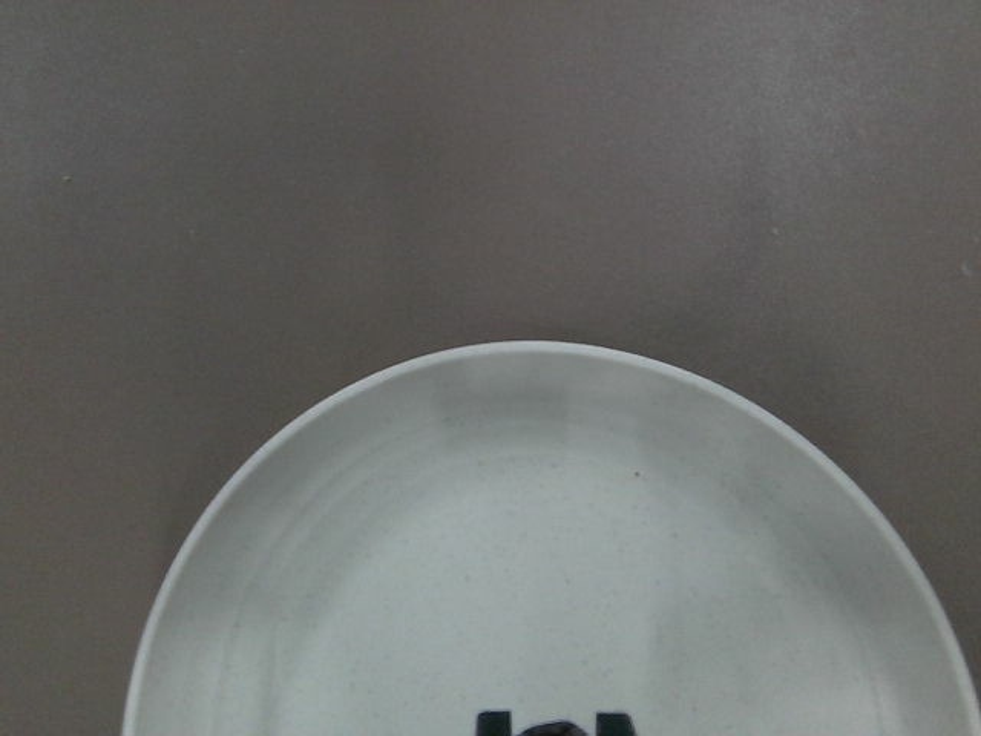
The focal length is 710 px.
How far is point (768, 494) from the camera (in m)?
0.190
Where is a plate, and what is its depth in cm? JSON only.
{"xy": [543, 532], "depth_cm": 20.2}
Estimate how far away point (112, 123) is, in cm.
25.0
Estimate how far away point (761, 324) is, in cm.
20.7
